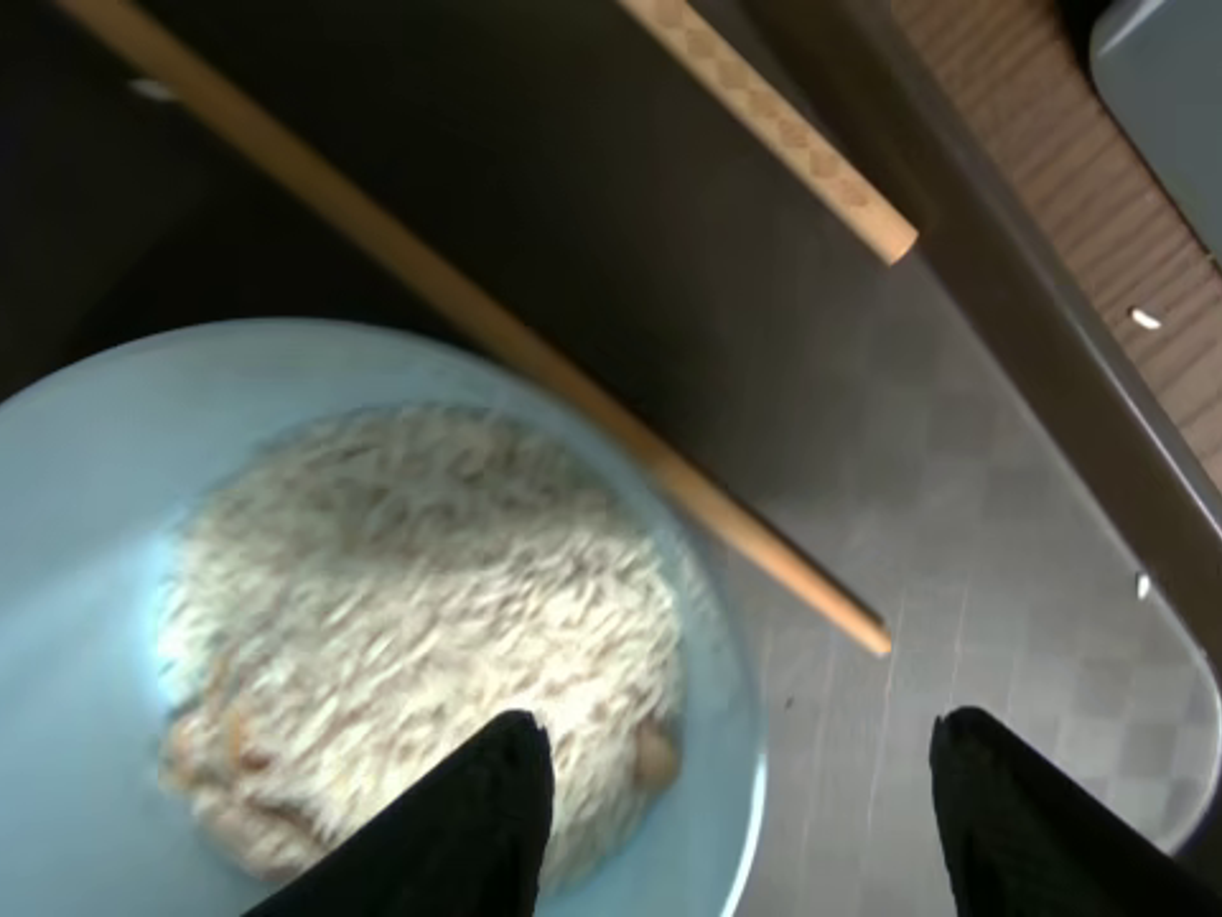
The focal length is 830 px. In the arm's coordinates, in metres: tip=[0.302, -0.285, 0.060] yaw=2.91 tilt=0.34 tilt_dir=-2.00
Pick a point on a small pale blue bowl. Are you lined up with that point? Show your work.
Small pale blue bowl: pixel (57, 495)
Where the gripper would land: (710, 635)
Error right in the picture ~ -0.090 m
Error up in the picture ~ 0.025 m
Picture right, in the arm's axes = (cos(yaw), sin(yaw)) = (cos(2.91), sin(2.91)) = (-0.973, 0.230)
Picture up, in the arm's axes = (-sin(yaw), cos(yaw)) = (-0.230, -0.973)
Move = error right * picture right + error up * picture up = -0.090 * (-0.973, 0.230) + 0.025 * (-0.230, -0.973) = (0.082, -0.045) m
New position = tip + move = (0.302, -0.285) + (0.082, -0.045) = (0.384, -0.330) m
Distance to move = sqrt(0.082**2 + (-0.045)**2) = 0.094 m
Lined up (within 0.02 m)? 0.094 >= 0.02, so no
